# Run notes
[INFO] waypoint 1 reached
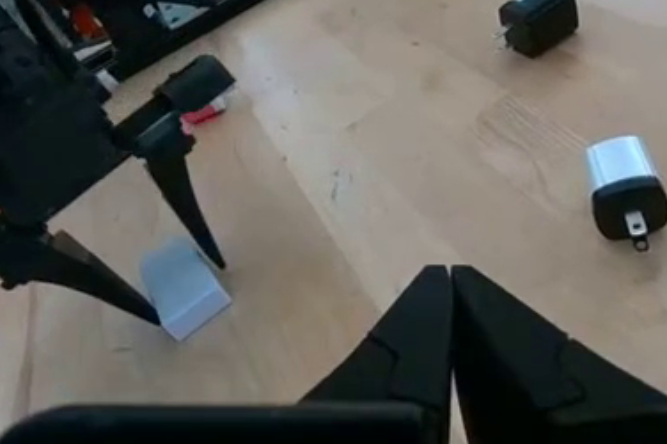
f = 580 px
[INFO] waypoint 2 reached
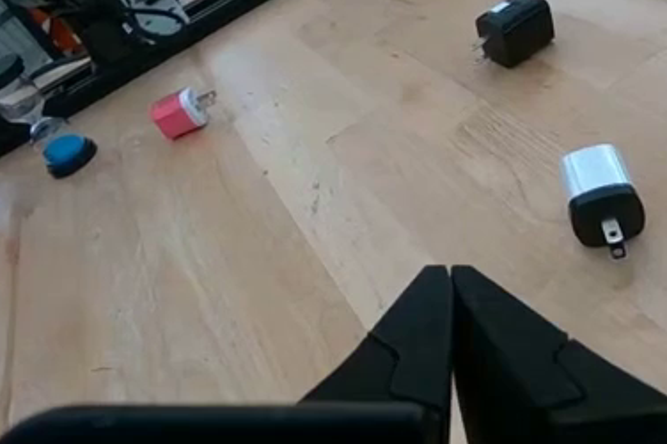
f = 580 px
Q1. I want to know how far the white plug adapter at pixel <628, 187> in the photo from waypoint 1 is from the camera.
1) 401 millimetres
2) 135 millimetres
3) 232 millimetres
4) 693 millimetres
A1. 3

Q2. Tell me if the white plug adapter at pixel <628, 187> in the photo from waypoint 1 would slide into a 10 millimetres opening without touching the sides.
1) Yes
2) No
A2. 2

